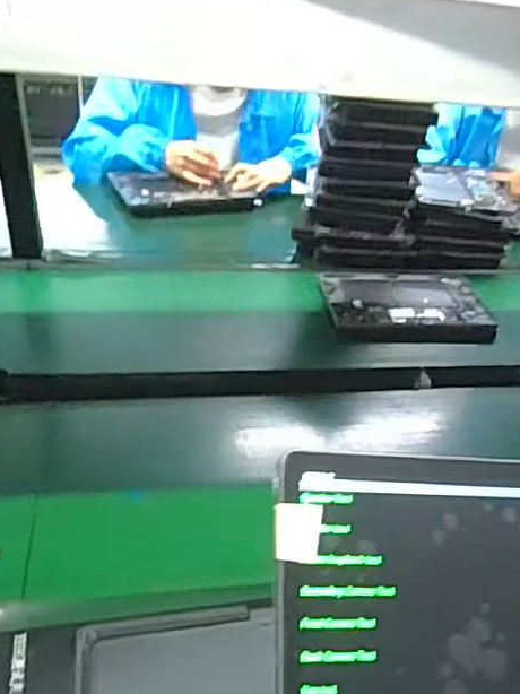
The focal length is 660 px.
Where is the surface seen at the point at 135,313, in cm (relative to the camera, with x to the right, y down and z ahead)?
(-19.9, -4.6, 109.2)

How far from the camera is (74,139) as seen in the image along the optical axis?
153.8 centimetres

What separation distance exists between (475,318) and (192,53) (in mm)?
695

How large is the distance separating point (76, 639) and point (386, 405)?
1.670 feet

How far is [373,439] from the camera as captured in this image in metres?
0.814

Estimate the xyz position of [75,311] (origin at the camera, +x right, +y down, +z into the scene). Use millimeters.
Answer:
(-293, -49, 1091)

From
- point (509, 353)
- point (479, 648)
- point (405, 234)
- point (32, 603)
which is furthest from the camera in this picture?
point (405, 234)

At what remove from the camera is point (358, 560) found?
27.6cm

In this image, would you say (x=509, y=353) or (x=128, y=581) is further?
(x=509, y=353)

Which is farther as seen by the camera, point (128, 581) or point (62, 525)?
point (62, 525)

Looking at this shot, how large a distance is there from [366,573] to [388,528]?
0.074 ft

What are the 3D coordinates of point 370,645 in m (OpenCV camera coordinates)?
(0.047, 0.127, 0.263)

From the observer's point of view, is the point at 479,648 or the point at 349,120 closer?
the point at 479,648

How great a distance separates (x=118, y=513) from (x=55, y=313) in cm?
49.9

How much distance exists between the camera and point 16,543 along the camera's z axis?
2.032ft

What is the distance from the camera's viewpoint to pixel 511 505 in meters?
0.296

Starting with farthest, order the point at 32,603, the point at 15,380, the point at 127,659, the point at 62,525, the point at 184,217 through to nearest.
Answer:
the point at 184,217 > the point at 15,380 > the point at 62,525 > the point at 32,603 > the point at 127,659

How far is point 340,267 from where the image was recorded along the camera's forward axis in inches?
47.68

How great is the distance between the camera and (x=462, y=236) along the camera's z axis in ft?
3.947

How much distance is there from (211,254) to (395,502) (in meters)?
1.206

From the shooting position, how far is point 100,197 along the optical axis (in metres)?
1.501

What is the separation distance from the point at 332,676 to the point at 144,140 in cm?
136.2

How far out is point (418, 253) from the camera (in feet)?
3.980
